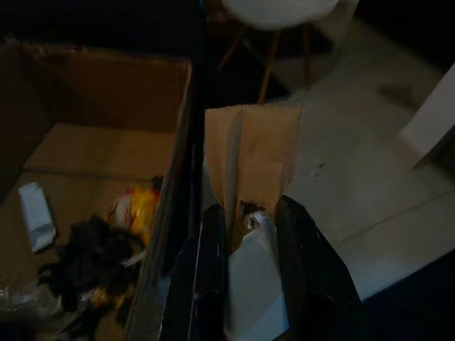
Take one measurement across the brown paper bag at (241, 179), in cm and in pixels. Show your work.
Physical size: about 3.0 cm
Opposite edges: (210, 179), (291, 179)
Apparent size = 291 - 210 = 81 px
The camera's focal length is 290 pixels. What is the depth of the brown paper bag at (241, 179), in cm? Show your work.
Depth = focal length * physical size / apparent size = 290 * 3.0 / 81 = 10.7 cm
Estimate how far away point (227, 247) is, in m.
0.10
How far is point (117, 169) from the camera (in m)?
0.53
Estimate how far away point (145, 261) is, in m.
0.24
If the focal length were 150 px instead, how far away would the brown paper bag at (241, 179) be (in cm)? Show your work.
Depth = focal length * physical size / apparent size = 150 * 3.0 / 81 = 5.6 cm
